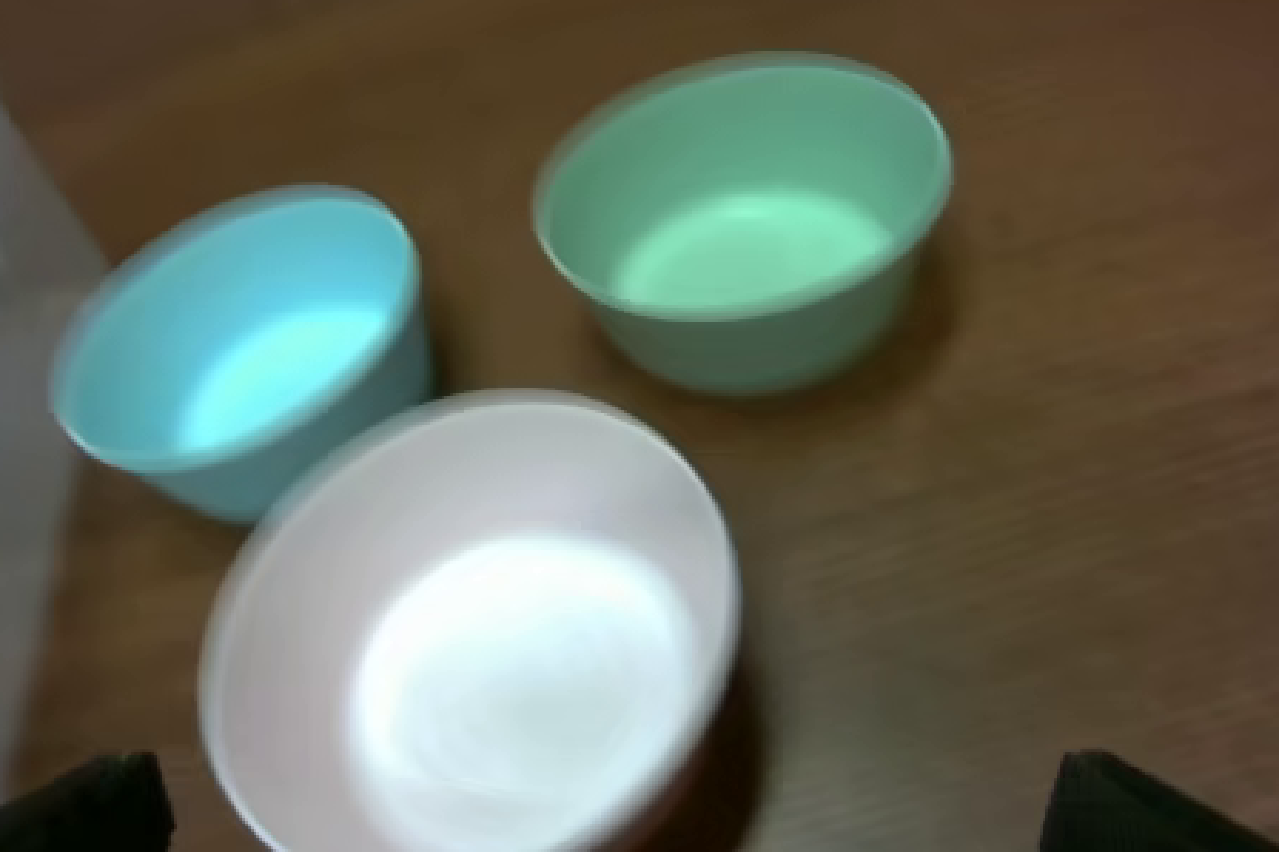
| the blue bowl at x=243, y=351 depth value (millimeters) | 340 |
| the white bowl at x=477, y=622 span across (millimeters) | 117 |
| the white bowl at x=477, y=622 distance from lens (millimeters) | 246 |
